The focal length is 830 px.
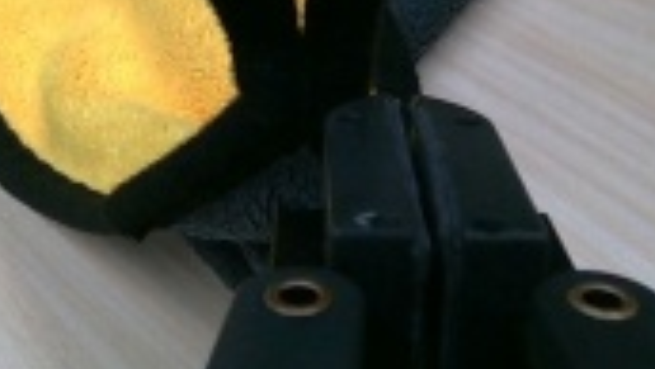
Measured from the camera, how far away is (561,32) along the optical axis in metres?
0.222

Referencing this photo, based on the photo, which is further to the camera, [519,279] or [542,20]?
[542,20]

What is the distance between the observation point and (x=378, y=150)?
3.64 inches

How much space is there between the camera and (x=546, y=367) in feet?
0.224

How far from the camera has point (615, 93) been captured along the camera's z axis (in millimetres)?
211

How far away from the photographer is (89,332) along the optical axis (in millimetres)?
176

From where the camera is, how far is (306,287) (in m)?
0.074

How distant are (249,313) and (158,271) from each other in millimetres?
118

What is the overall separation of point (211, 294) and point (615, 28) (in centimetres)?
13.0

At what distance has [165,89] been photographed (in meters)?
0.199

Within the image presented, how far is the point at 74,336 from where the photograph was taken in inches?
6.89

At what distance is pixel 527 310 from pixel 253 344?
0.024 meters

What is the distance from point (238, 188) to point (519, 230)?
0.276ft

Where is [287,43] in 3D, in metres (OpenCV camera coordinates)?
(-0.005, -0.019, 0.110)

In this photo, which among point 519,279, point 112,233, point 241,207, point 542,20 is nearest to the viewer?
point 519,279

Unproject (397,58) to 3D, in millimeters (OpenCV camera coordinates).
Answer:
(18, -32, 206)

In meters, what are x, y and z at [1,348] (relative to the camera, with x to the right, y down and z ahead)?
(-0.067, 0.033, 0.173)

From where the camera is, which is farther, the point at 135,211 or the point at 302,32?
the point at 135,211

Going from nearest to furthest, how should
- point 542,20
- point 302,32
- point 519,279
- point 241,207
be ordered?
point 519,279 < point 302,32 < point 241,207 < point 542,20

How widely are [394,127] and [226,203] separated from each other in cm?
6.8

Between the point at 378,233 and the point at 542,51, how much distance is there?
6.13 inches

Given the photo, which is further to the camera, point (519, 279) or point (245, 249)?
point (245, 249)

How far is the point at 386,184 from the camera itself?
8.5 cm
